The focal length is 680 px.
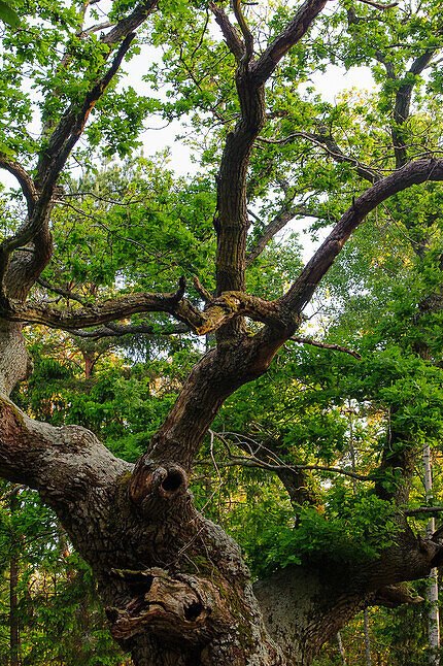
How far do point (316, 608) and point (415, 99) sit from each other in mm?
7196

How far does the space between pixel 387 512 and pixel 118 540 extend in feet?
9.40

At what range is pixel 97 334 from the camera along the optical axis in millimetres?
7357

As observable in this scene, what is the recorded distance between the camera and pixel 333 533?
728 cm

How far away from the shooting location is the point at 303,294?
254 inches

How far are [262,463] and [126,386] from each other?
306cm

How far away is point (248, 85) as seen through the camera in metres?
6.38

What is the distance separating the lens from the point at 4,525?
27.2 ft

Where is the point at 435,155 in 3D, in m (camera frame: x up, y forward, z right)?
(1.99, 8.31, 2.43)

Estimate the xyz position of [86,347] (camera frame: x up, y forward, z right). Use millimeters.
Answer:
(-348, 15071, -3020)

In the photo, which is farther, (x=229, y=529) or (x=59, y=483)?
(x=229, y=529)

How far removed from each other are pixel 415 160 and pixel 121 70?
10.2 ft

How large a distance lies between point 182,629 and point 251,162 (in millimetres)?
6354

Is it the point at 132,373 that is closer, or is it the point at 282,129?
the point at 282,129

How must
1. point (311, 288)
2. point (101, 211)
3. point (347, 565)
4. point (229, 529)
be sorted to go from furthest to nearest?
point (229, 529) > point (101, 211) > point (347, 565) > point (311, 288)

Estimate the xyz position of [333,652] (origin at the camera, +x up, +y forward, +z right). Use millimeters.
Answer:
(-6987, 14326, 2472)

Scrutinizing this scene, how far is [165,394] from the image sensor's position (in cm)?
969

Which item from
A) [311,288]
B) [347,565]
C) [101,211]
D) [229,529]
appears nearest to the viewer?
[311,288]

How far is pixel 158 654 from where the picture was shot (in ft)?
21.7

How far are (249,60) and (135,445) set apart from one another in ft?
15.1

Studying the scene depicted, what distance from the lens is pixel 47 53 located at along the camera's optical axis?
23.1 ft

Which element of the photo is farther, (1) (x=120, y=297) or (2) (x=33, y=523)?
(2) (x=33, y=523)

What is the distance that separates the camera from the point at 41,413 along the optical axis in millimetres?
13327
